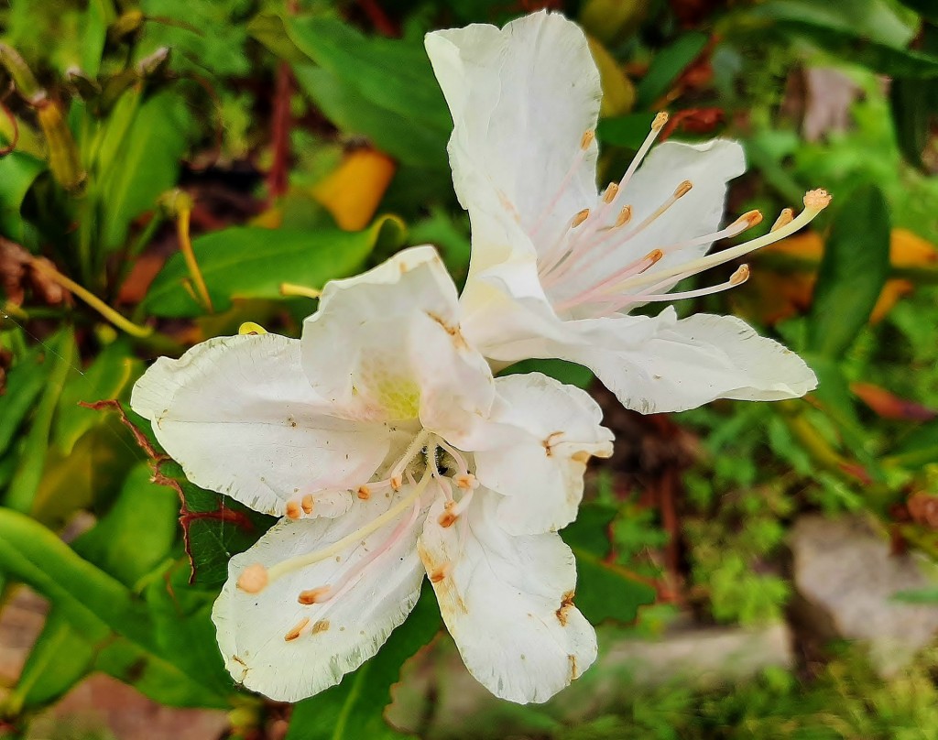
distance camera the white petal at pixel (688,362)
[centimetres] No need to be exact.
About 14 cm.
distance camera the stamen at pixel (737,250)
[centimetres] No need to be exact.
About 14 cm.
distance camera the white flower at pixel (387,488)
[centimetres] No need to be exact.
About 14 cm.
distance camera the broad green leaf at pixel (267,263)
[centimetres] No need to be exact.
About 18 cm.
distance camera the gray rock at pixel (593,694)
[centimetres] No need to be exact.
About 27 cm.
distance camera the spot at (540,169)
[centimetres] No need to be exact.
About 15 cm.
